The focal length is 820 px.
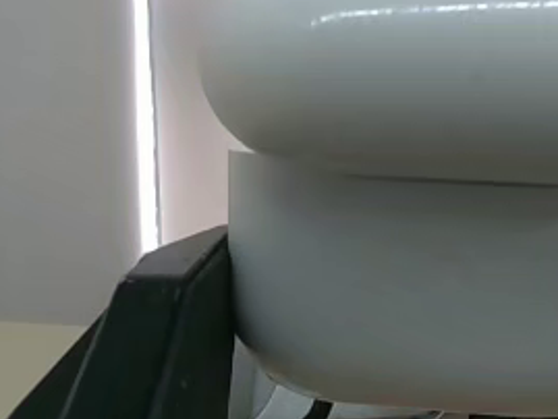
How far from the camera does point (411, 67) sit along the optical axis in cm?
7.4

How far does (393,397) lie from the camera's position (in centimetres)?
9.2

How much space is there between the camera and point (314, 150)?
8.1cm

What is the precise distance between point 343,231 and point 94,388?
0.032 m

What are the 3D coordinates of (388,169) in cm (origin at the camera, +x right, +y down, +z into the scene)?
(1.1, -0.4, 8.2)

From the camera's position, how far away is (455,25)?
7.3 centimetres

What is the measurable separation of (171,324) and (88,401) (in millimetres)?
11

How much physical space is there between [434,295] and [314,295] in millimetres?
13

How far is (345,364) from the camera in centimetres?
9.1

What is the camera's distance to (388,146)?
78 mm

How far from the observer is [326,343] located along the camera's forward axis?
0.091 m

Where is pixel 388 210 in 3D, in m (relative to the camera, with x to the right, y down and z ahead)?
(0.012, 0.000, 0.087)

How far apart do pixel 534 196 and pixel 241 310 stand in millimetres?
36

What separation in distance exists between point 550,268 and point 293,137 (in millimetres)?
31

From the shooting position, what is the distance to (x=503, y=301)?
0.086 m

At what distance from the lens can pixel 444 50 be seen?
0.073 m

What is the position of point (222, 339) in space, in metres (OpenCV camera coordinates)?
(-0.006, 0.015, 0.096)
